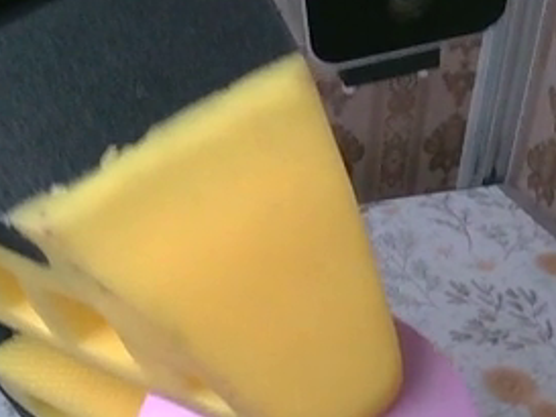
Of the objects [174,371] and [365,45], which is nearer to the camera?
[174,371]

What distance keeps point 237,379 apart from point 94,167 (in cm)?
2.5

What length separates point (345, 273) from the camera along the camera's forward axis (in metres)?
0.081

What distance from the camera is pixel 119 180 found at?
3.07 inches

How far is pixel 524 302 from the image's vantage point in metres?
0.657

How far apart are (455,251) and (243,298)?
2.193 ft

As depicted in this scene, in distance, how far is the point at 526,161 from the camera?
0.857m

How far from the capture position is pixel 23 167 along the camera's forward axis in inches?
3.20

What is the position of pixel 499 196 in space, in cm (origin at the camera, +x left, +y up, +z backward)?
(-23.0, 1.2, -81.9)

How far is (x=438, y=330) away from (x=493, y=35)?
35.5 cm

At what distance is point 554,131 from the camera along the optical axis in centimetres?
80.6

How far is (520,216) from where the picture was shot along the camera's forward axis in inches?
30.78

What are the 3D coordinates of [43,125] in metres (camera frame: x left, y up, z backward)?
(0.024, 0.008, -0.085)

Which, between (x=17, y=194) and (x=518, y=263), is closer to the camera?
(x=17, y=194)

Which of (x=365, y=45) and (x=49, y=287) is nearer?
(x=49, y=287)

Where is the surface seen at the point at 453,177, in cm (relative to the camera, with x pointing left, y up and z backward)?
(-20.1, 3.4, -91.3)

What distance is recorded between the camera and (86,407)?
11.2 cm

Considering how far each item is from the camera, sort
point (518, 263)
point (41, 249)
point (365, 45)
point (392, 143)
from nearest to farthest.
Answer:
1. point (41, 249)
2. point (365, 45)
3. point (518, 263)
4. point (392, 143)

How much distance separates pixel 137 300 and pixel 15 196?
0.016 metres

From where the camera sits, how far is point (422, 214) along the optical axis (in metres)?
0.779

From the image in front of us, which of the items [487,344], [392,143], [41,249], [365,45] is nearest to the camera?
[41,249]

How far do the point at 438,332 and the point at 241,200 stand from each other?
1.844 ft
